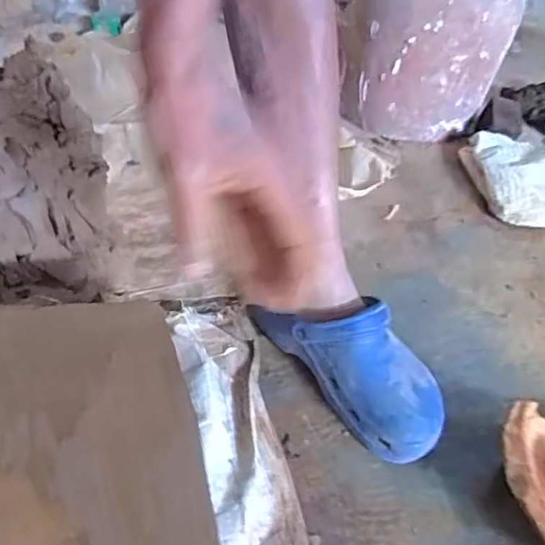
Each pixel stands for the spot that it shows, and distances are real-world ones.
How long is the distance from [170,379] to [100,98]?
0.752 meters

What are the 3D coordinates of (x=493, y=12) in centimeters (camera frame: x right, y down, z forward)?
(33.2, -39.5, 99.5)

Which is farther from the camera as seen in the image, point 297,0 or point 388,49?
point 388,49

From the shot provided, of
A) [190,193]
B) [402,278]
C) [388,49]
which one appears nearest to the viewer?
[190,193]

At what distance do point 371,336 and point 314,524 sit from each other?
0.200 metres

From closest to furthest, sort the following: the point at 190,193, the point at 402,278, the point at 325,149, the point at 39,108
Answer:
the point at 190,193 → the point at 325,149 → the point at 39,108 → the point at 402,278

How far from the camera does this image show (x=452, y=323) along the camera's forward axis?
74.2 cm

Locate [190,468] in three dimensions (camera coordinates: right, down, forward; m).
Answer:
(-0.062, 0.146, 0.395)

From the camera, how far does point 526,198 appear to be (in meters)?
0.942

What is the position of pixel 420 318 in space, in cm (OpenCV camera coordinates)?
(18.4, 6.4, 74.9)

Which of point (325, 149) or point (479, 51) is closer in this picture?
point (325, 149)

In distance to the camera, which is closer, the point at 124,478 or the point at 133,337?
the point at 124,478

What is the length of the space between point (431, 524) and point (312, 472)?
11.8cm

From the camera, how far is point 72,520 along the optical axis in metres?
0.347

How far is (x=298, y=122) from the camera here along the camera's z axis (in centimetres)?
56.0

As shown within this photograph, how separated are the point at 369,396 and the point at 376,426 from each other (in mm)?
30

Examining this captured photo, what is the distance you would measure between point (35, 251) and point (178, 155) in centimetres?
40.3

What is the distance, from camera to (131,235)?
31.05 inches

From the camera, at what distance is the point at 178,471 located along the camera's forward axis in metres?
0.392

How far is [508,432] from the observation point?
0.550m

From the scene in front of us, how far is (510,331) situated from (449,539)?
1.023 ft

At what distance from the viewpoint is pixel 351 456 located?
1.881 feet

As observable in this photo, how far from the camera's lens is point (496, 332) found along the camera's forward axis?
0.741m
